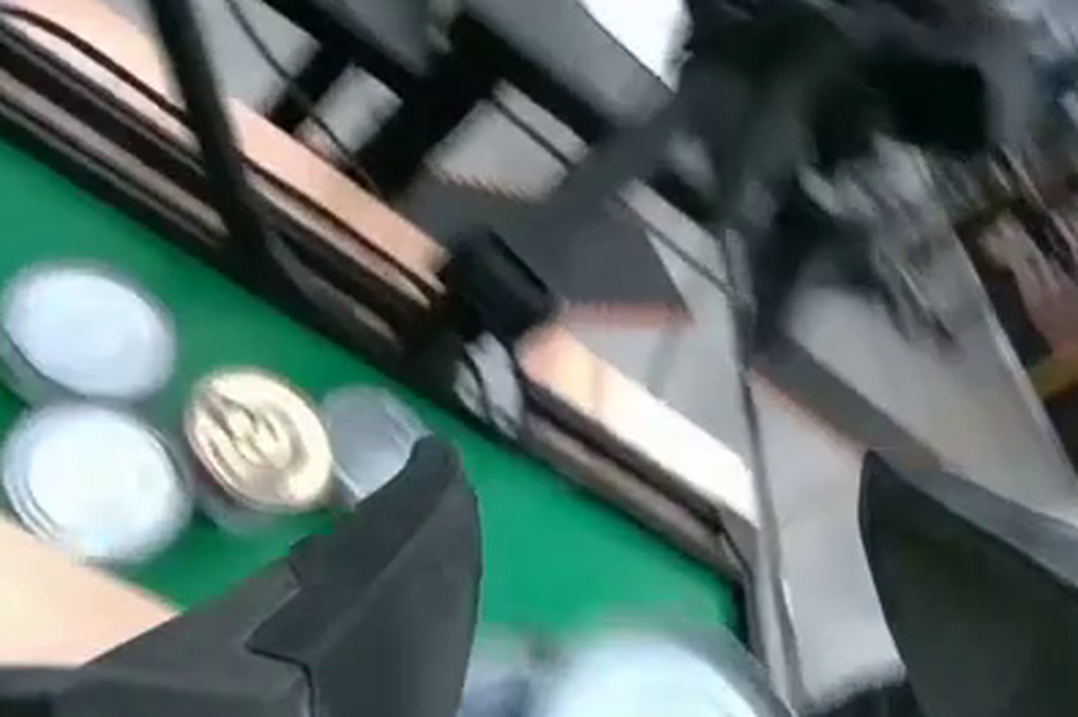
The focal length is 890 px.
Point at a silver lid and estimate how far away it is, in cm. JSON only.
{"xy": [94, 489], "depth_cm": 41.7}
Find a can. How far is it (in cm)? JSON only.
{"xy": [83, 339], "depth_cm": 45.7}
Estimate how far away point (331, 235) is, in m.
0.656
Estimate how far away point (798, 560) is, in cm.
288.5
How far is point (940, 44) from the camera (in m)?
0.333
